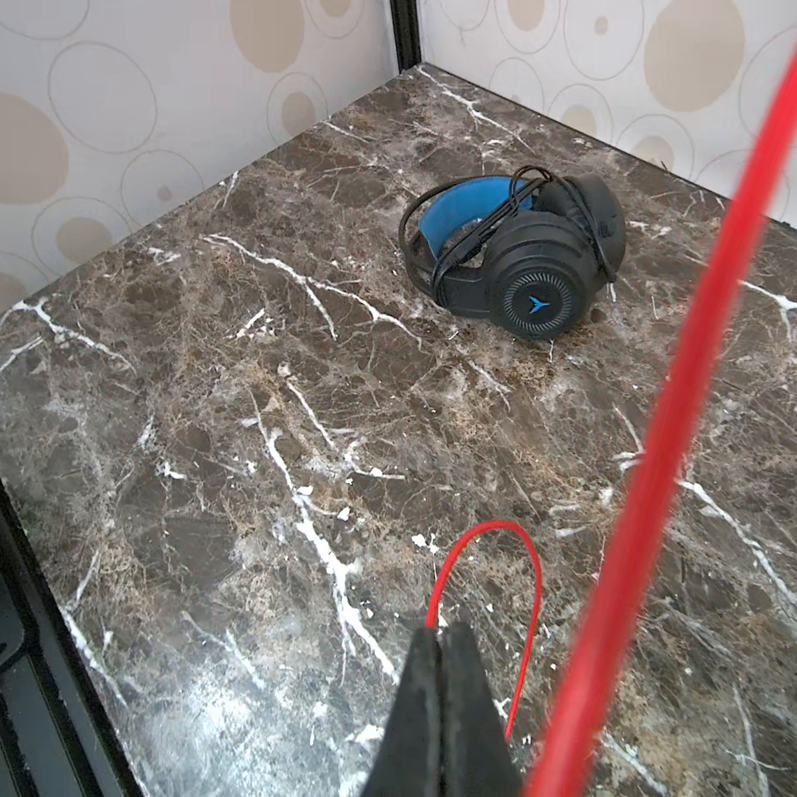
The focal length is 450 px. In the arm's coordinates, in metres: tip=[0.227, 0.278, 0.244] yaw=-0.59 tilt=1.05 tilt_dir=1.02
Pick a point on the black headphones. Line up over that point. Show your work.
Black headphones: pixel (548, 222)
Spot straight below the gripper: (465, 686)
Offset right in the image ≈ 0.079 m
Offset up in the image ≈ 0.291 m
Image right, in the arm's axes = (cos(yaw), sin(yaw)) = (cos(-0.59), sin(-0.59)) = (0.831, -0.556)
Image up, in the arm's axes = (-sin(yaw), cos(yaw)) = (0.556, 0.831)
Move = offset right × image right + offset up × image up = 0.079 × (0.831, -0.556) + 0.291 × (0.556, 0.831) = (0.227, 0.198) m
Target = tip + move = (0.227, 0.278) + (0.227, 0.198) = (0.454, 0.476) m
Length of the move = √(0.227² + 0.198²) = 0.301 m
Already lined up (within 0.02 m)? 0.301 ≥ 0.02, so no
